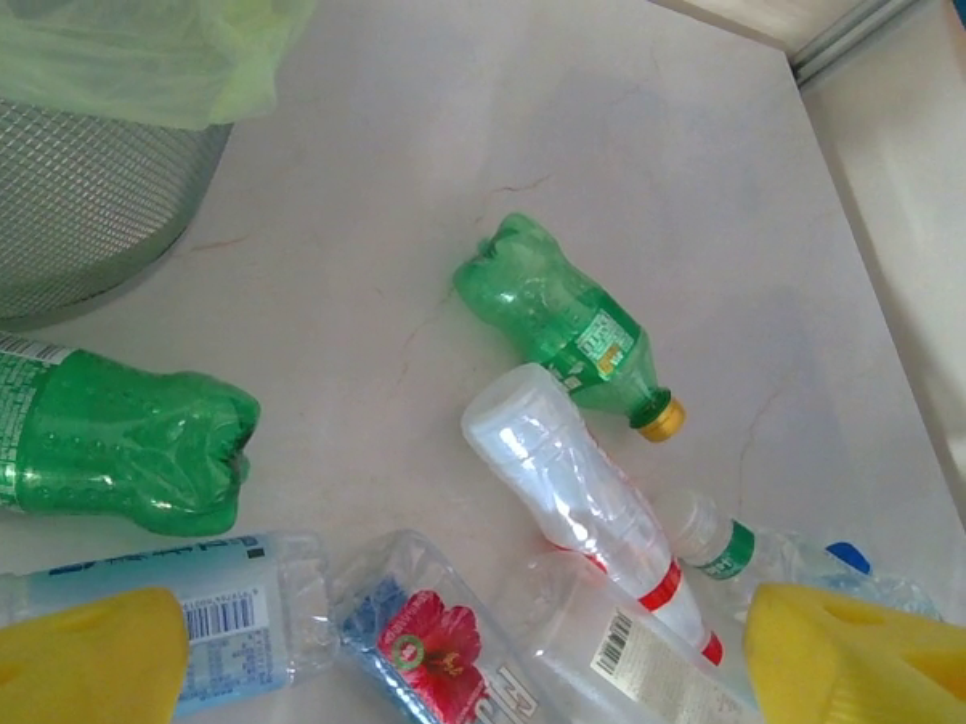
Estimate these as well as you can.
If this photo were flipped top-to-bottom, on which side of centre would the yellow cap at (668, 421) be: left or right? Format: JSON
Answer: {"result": "right"}
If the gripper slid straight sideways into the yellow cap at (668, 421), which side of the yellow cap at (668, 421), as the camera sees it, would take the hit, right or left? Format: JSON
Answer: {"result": "left"}
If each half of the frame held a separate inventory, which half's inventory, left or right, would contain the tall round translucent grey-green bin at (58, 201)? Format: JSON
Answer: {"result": "left"}
